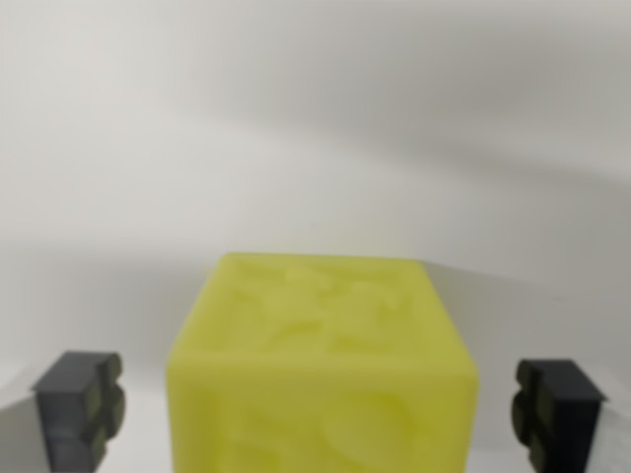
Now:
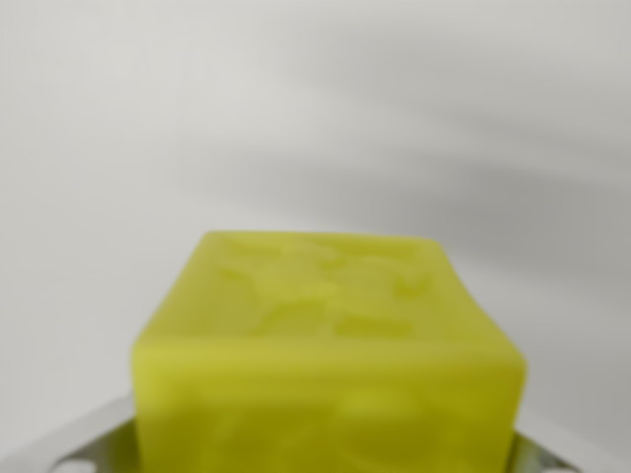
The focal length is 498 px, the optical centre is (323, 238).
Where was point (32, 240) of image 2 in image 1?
out of view
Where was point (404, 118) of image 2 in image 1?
[517, 218]
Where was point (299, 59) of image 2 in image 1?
[226, 61]
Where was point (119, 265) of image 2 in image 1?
out of view
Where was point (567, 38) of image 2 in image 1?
out of view
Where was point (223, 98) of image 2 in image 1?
[24, 165]
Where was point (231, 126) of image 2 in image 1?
[54, 238]
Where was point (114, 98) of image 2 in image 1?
out of view
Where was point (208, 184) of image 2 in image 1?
[13, 374]
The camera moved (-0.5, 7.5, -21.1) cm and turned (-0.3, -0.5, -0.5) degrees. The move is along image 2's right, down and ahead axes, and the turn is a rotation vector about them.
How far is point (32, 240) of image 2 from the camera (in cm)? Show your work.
Match in image 1: out of view, so can't triangulate
Depth by eye: about 37.2 cm
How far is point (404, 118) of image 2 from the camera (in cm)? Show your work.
Match in image 1: (517, 218)
Lens distortion: small
With the camera's turn undone = (517, 218) rotated by (0.3, 0.5, 0.5) degrees = (522, 217)
Disparity in x = 522 - 404 = 118 px
Pixels from centre = 522 - 323 = 199 px
Depth = (focal length * move right - pixels from centre * move ahead) / disparity = (498 * (-0.5) - 199 * (-21.1)) / 118 = (-249 - (-4198.9)) / 118 = 3949.9 / 118 = 33.5 cm
